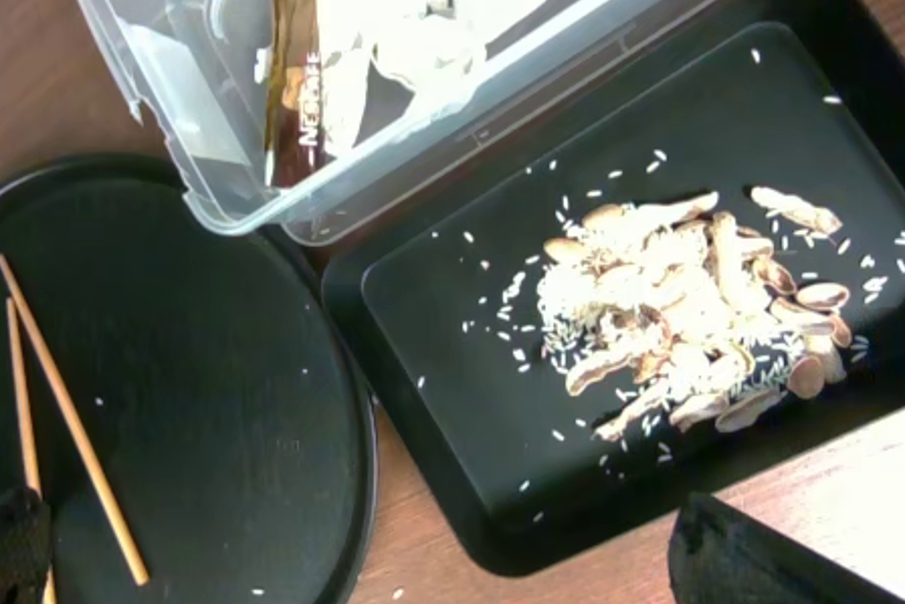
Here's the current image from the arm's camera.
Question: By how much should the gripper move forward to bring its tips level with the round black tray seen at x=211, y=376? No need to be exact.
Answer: 27 cm

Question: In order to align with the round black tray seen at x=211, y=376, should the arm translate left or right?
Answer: Left

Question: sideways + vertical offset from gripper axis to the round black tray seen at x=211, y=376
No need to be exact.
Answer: 9 cm left and 15 cm down

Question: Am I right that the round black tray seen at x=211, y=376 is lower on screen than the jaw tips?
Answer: No

